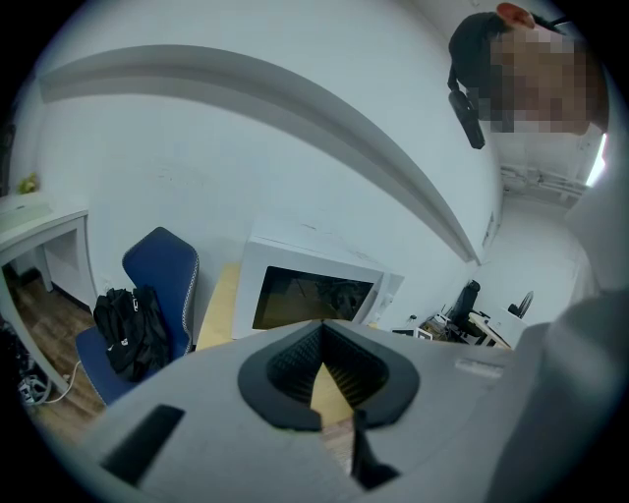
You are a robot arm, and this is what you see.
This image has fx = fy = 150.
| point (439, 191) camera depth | 731 mm |
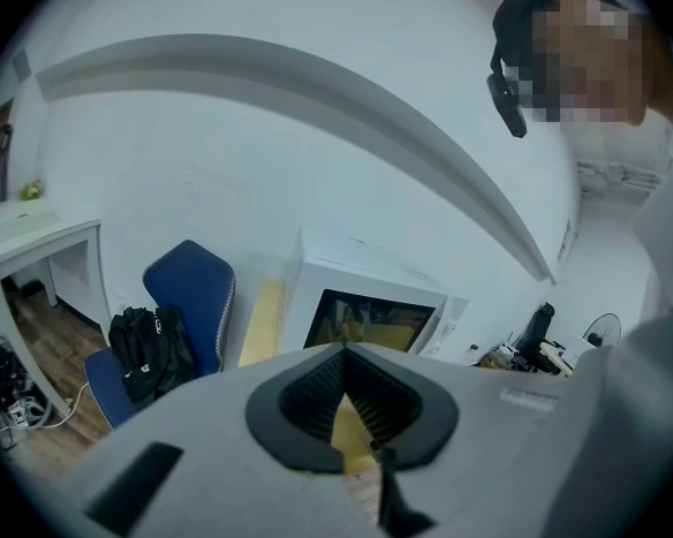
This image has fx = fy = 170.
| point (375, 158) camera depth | 599 mm |
